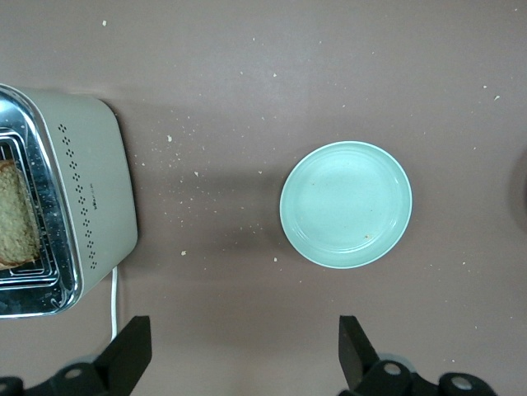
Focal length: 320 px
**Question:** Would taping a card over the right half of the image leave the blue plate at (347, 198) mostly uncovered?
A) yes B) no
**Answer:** B) no

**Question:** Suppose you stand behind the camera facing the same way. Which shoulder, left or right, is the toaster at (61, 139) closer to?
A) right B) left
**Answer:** B) left

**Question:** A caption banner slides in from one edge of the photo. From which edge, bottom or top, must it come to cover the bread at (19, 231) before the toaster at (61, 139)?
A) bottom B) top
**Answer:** A) bottom

